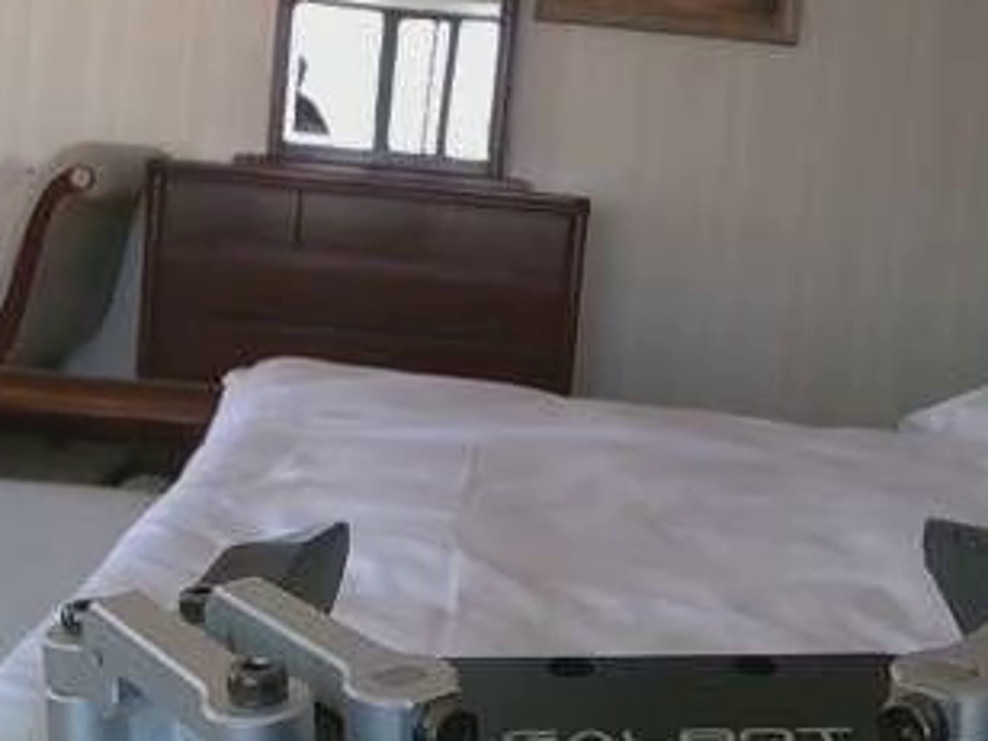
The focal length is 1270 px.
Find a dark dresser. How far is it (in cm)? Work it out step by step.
Pixel: (431, 274)
Edge pixels: (144, 268), (580, 280)
Size in pixels = √((580 - 144)² + (280 - 268)²) = 436 px
True size ≈ 114.8 cm
Distance from the camera = focal length × true size / size in pixels = 1270 × 114.8 / 436 = 334.4 cm
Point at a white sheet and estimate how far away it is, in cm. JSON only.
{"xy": [524, 521], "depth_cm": 120.6}
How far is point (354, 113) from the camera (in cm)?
375.9
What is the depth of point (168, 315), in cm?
332.9
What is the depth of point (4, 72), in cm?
371.3
